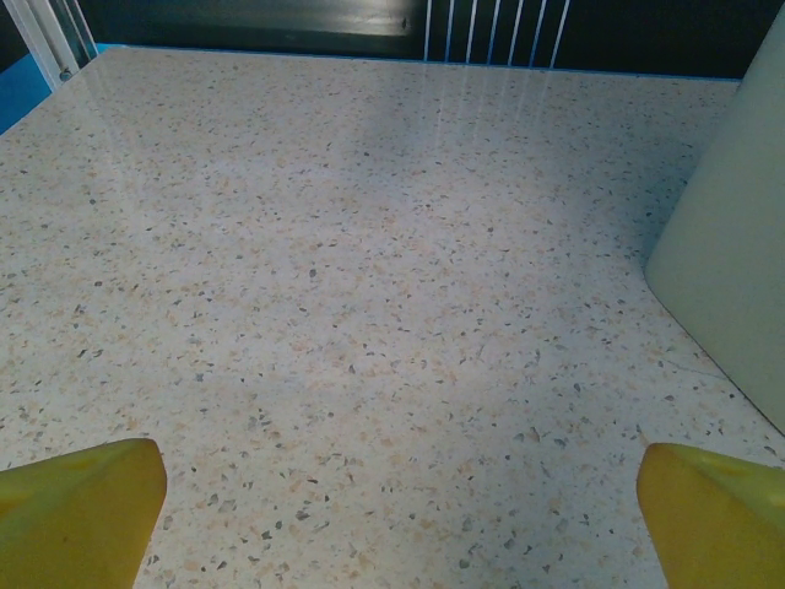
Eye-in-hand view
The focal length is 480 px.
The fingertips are 7.1 centimetres off the countertop.
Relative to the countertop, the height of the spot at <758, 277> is 4.4 centimetres.
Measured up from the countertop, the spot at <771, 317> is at 3.5 centimetres.
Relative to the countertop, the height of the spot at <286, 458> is 0.0 centimetres.
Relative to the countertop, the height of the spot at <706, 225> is 4.6 centimetres.
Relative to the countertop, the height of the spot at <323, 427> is 0.0 centimetres.
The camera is 16.3 centimetres above the countertop.
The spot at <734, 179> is 6.7 centimetres above the countertop.
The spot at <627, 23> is 2.9 centimetres above the countertop.
